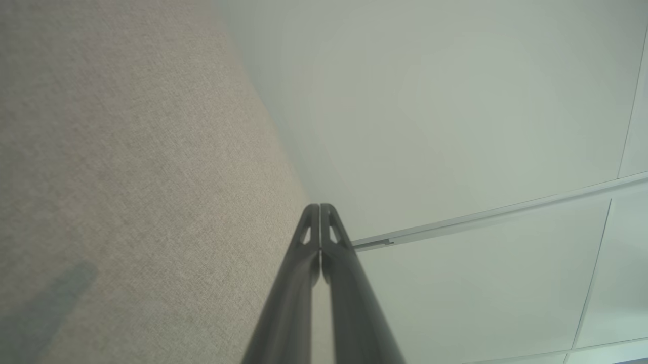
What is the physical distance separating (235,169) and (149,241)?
4.76 inches

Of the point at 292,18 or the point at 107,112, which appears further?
the point at 292,18

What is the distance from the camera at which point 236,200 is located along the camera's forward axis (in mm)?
243

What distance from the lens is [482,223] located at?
856 mm

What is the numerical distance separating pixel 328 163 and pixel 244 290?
597 mm

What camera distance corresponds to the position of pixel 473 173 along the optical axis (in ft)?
2.52

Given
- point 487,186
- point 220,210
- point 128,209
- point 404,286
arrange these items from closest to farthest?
point 128,209 → point 220,210 → point 487,186 → point 404,286

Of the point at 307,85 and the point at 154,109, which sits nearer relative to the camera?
the point at 154,109

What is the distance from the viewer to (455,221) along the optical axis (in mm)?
868

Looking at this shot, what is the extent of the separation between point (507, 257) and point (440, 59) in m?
0.76

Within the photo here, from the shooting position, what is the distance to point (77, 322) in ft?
0.36

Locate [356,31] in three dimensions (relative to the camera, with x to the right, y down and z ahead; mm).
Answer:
(79, -401, 602)

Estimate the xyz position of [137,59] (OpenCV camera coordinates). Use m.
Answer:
(-0.136, -0.098, 0.175)

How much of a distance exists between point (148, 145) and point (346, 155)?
63.5 cm

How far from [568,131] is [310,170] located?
29.73 inches

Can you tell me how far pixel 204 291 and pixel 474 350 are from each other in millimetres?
1532

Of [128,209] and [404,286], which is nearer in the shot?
[128,209]

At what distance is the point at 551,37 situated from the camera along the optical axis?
0.57 meters

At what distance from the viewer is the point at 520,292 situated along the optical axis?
982 mm

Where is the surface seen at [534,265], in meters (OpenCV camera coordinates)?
(0.804, 0.272, 0.920)

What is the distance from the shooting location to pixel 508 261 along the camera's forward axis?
0.93 m

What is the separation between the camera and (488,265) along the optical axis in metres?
0.94

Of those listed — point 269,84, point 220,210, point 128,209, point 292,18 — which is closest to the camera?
point 128,209
